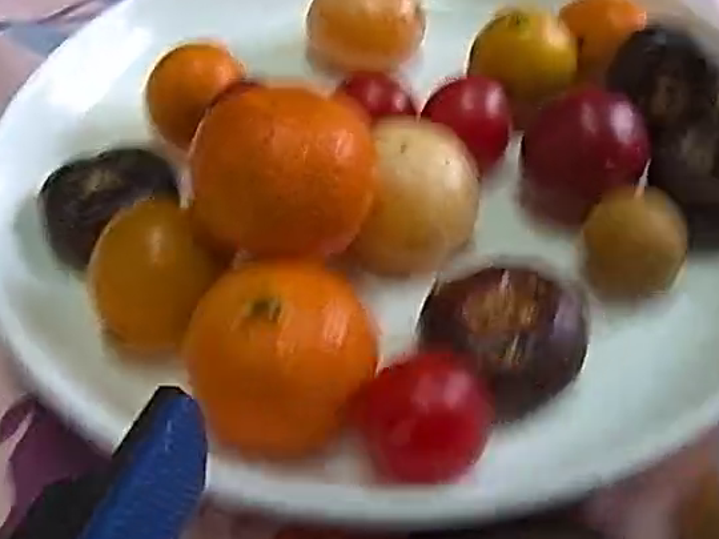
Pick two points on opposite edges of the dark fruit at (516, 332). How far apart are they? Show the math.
Physical size ≈ 3.6 cm
Opposite edges: (460, 277), (568, 383)
Size in pixels = √((568 − 460)² + (383 − 277)²) = 151 px
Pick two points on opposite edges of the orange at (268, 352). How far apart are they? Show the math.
Physical size ≈ 3.8 cm
Opposite edges: (197, 309), (348, 401)
Size in pixels = √((348 − 197)² + (401 − 309)²) = 177 px
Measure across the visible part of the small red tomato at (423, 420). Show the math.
Physical size ≈ 2.8 cm
Opposite edges: (366, 448), (486, 390)
Size in pixels = √((486 − 366)² + (448 − 390)²) = 133 px
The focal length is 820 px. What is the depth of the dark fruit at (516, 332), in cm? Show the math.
Distance from the camera = focal length × physical size / size in pixels = 820 × 3.6 / 151 = 19.5 cm
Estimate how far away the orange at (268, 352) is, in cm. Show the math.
Distance from the camera = focal length × physical size / size in pixels = 820 × 3.8 / 177 = 17.6 cm
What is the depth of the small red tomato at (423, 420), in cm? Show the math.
Distance from the camera = focal length × physical size / size in pixels = 820 × 2.8 / 133 = 17.3 cm
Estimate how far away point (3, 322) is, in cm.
17.2
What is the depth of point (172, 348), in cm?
19.1
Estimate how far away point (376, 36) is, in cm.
28.9
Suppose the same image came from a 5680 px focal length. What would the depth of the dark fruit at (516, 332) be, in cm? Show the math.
Distance from the camera = focal length × physical size / size in pixels = 5680 × 3.6 / 151 = 135.4 cm
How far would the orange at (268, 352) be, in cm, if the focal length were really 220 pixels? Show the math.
Distance from the camera = focal length × physical size / size in pixels = 220 × 3.8 / 177 = 4.7 cm
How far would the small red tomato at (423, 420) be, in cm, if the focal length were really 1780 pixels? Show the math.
Distance from the camera = focal length × physical size / size in pixels = 1780 × 2.8 / 133 = 37.5 cm
